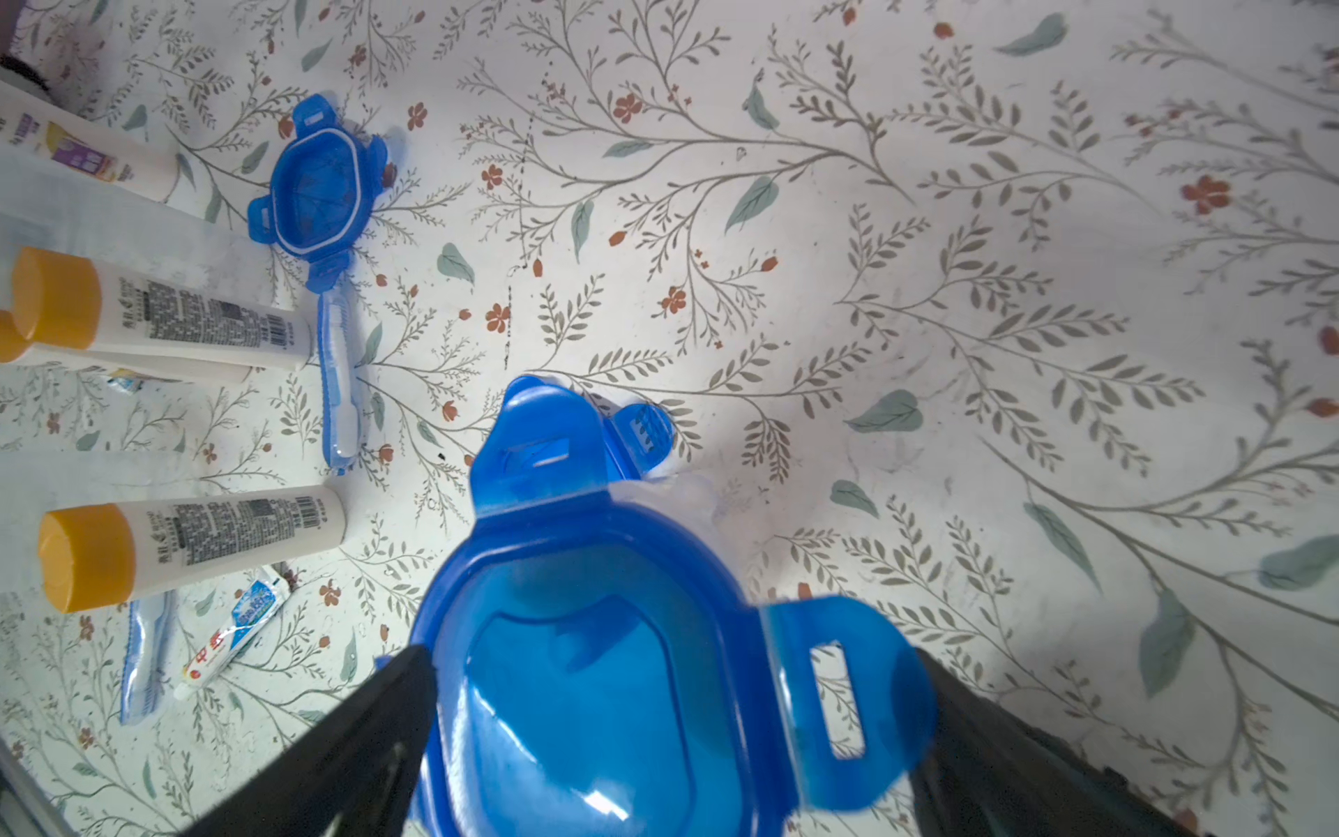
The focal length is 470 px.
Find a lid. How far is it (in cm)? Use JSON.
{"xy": [630, 713], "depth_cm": 9.2}
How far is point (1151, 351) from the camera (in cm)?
19.0
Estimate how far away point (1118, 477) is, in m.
0.191
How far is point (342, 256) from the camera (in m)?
0.311
